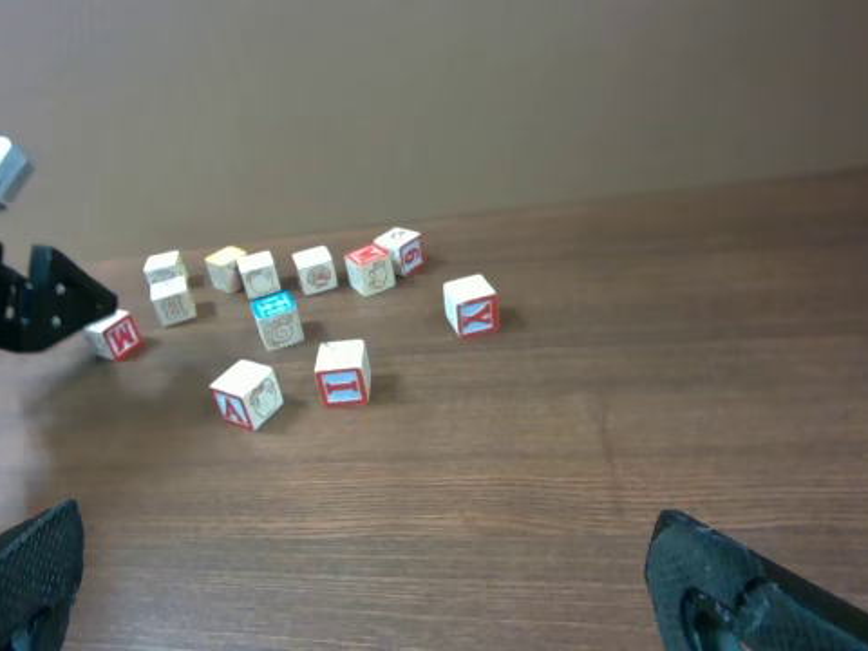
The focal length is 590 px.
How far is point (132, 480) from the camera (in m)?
0.35
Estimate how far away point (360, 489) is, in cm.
31.4
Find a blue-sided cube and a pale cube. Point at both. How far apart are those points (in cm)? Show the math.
Blue-sided cube: pixel (275, 308), depth ≈ 43.3 cm
Pale cube: pixel (311, 261), depth ≈ 49.7 cm
Offset in the image plane ≈ 4.6 cm
Depth offset = 49.7 - 43.3 = 6.4 cm
Distance = sqrt(offset in the image plane^2 + depth offset^2) = sqrt(4.6^2 + 6.4^2) = 7.9 cm
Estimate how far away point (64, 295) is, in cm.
37.8
